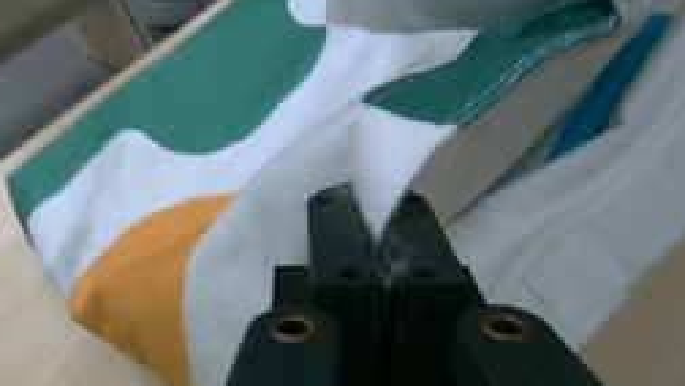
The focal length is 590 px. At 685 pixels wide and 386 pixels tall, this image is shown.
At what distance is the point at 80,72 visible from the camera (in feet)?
7.57

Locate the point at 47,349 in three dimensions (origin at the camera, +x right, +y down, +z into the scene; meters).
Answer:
(-0.165, 0.088, 0.322)

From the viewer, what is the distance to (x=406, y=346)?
7.9 cm

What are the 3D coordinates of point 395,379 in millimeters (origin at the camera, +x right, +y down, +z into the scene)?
(7, 25, 80)

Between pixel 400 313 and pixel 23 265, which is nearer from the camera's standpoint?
pixel 400 313

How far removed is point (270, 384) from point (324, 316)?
0.01 meters

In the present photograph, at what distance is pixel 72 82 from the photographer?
2262 millimetres

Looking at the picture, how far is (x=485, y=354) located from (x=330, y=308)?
2.3 cm

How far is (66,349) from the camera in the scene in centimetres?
31.8

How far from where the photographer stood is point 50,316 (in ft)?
1.11

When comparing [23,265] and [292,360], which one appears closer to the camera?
[292,360]

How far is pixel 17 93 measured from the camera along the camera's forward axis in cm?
231.5

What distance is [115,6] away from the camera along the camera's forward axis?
5.881 feet

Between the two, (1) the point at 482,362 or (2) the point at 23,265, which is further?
(2) the point at 23,265

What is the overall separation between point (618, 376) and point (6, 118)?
95.52 inches

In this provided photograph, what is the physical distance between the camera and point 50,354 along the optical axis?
0.32m

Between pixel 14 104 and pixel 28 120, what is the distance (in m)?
0.19
